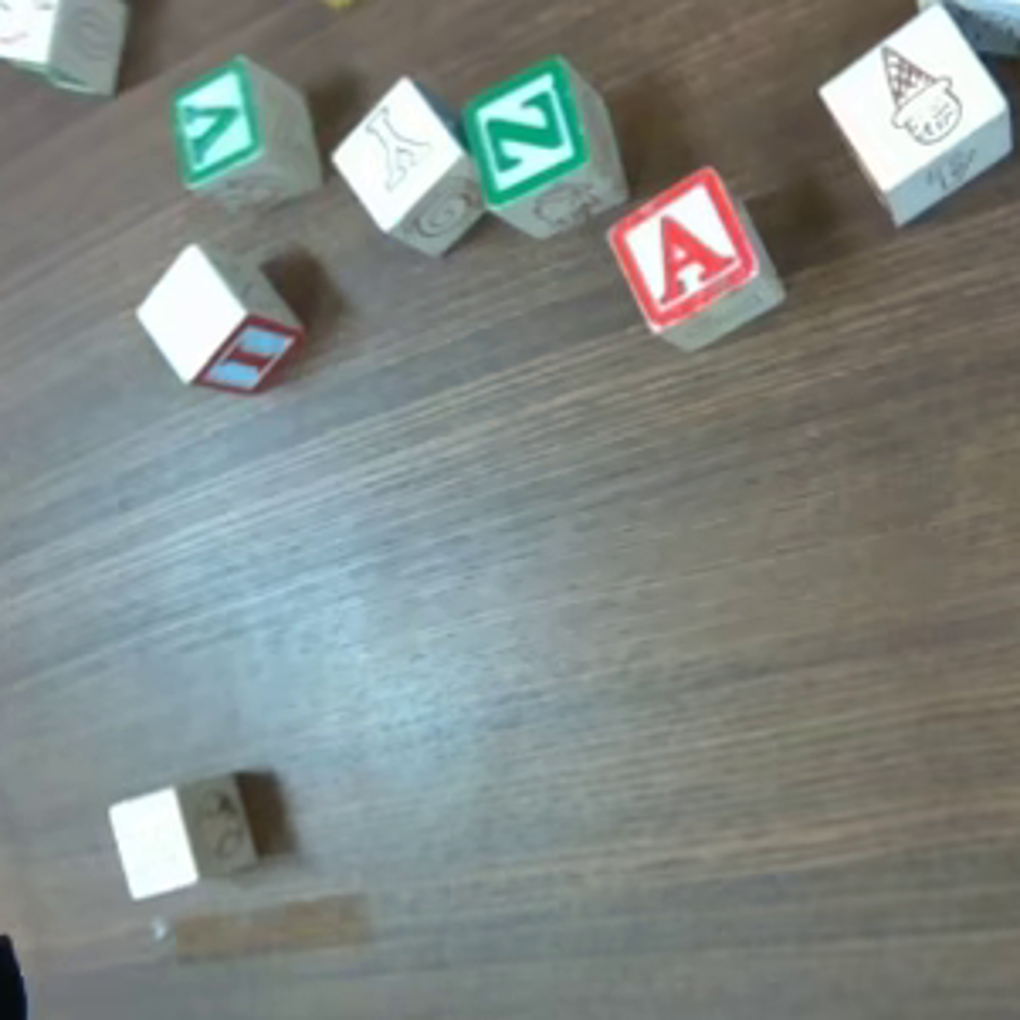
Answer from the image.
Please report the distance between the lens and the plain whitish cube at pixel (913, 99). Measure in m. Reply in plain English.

The plain whitish cube at pixel (913, 99) lies at roughly 0.240 m from the camera.

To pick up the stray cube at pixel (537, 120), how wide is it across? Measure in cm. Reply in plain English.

The breadth of the stray cube at pixel (537, 120) is about 3.6 cm.

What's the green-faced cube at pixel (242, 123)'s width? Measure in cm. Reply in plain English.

A gripper closing on the green-faced cube at pixel (242, 123) needs an opening of about 4.0 cm.

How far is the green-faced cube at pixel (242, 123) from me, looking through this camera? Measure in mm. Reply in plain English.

Measured from the camera, the green-faced cube at pixel (242, 123) is 313 mm away.

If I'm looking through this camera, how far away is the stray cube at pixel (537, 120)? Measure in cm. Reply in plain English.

The stray cube at pixel (537, 120) has a depth from the camera of 27.6 cm.

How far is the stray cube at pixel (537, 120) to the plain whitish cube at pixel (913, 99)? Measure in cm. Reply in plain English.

The straight-line distance between the stray cube at pixel (537, 120) and the plain whitish cube at pixel (913, 99) is 9.1 cm.

